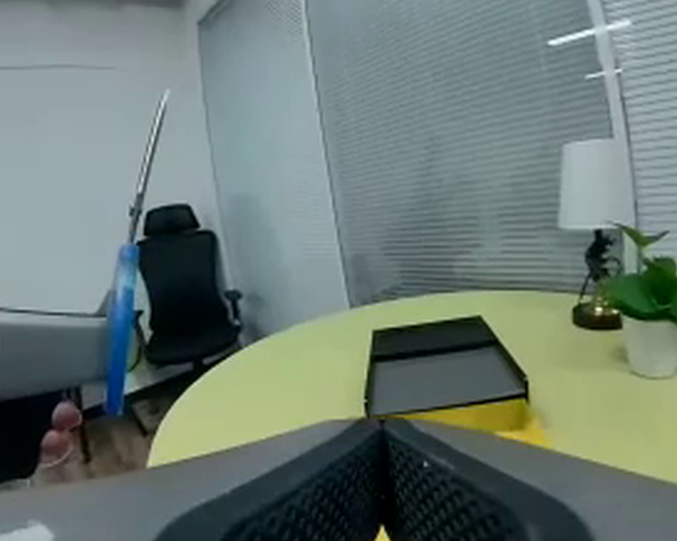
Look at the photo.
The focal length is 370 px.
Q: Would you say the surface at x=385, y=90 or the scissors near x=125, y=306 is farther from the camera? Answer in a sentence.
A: Of the pair the surface at x=385, y=90 and the scissors near x=125, y=306, the one farther out is the surface at x=385, y=90.
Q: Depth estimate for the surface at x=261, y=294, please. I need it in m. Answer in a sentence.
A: Relative to the camera, the surface at x=261, y=294 sits at a depth of 2.209 meters.
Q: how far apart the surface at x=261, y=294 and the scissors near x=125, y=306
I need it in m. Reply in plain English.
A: Straight-line distance, the surface at x=261, y=294 to the scissors near x=125, y=306: 2.080 meters.
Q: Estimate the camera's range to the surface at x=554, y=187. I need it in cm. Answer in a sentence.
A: The range from the camera to the surface at x=554, y=187 is 90.3 centimeters.
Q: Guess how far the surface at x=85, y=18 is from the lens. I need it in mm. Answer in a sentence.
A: The estimated depth of the surface at x=85, y=18 from the camera is 1866 millimeters.
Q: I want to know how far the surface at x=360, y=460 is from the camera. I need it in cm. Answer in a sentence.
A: The distance between the lens and the surface at x=360, y=460 is 10.0 centimeters.
